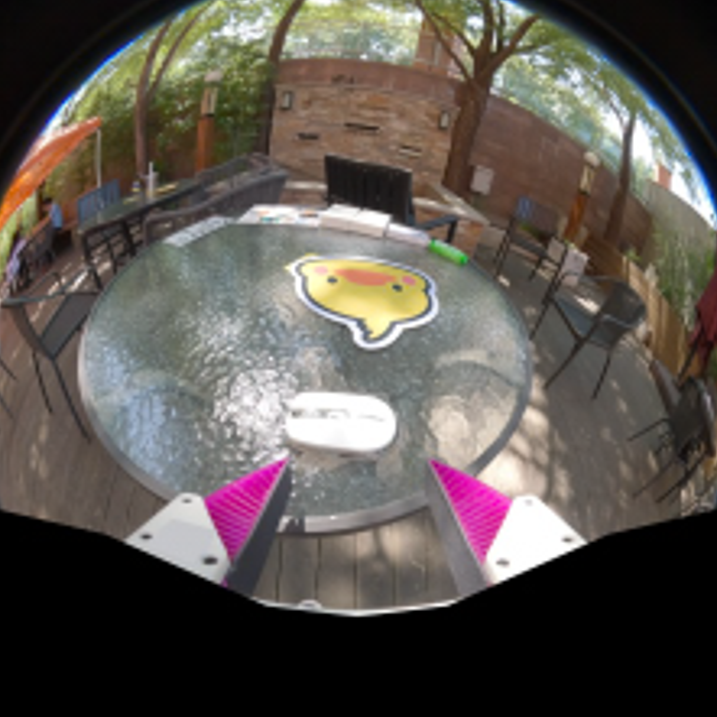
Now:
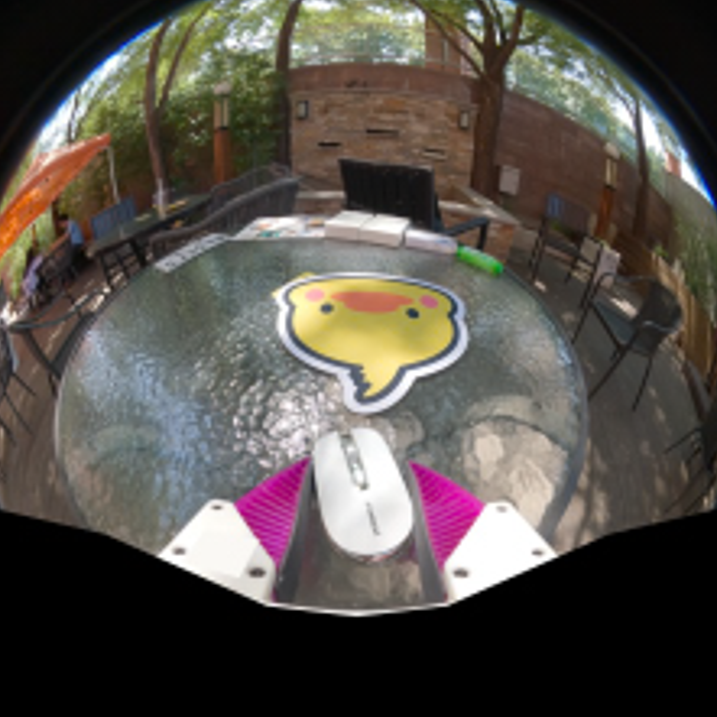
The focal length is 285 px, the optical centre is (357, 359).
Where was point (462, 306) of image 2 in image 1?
[434, 285]
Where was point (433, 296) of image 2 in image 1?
[412, 277]
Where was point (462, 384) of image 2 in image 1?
[435, 336]
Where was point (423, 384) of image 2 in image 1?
[408, 333]
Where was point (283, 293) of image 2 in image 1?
[295, 267]
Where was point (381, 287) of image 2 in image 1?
[372, 268]
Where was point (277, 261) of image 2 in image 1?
[281, 243]
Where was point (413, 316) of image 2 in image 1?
[398, 289]
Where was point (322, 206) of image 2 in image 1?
[299, 196]
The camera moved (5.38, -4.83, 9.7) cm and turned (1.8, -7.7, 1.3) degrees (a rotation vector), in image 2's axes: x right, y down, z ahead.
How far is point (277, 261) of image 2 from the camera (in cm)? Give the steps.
Same point in image 1: (281, 243)
Lens distortion: too large to triangulate
Depth: about 44.8 cm
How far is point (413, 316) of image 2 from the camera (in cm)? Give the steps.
Same point in image 1: (398, 289)
Lens distortion: small
With the camera's turn undone = (398, 289) rotated by (-1.8, 7.7, -1.3) degrees = (436, 295)
Disparity in x = 436 - 413 = 23 px
Pixels from centre = 436 - 357 = 79 px
Depth = (focal length * move right - pixels from centre * move ahead) / disparity = (285 * 5.38 - 79 * 9.7) / 23 = (1533.3 - 766.3) / 23 = 767 / 23 = 33.3 cm
